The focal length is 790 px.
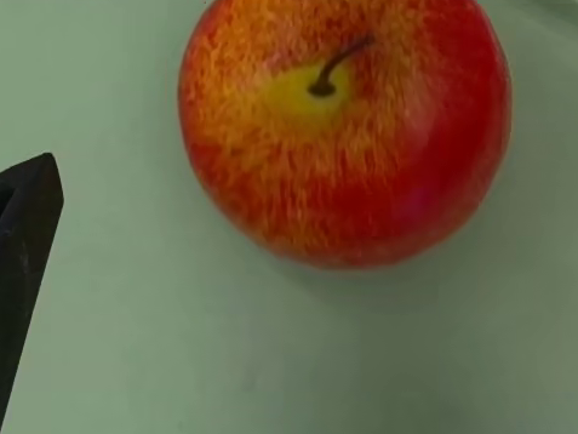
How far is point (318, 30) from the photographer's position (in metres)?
0.17

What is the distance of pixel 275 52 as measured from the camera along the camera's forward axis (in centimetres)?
17.3

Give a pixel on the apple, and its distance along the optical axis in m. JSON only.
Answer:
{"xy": [345, 102], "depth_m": 0.167}

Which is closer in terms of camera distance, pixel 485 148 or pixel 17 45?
pixel 485 148

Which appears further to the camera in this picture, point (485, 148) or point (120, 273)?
point (120, 273)

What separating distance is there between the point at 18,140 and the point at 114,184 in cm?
3.8

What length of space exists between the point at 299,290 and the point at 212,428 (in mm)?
48

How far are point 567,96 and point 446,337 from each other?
0.08 metres

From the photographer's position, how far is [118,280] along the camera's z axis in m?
0.24

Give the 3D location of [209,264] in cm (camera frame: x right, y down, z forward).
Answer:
(-2.4, 1.5, 23.9)

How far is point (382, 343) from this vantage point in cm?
22.5

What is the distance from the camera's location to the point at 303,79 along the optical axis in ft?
0.56

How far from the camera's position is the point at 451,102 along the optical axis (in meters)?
0.16

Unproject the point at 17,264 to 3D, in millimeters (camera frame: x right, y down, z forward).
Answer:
(-36, 6, 103)

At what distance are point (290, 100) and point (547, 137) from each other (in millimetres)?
89

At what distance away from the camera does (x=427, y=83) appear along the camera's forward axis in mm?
162

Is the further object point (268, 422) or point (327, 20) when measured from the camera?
point (268, 422)

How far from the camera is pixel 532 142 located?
0.22 m
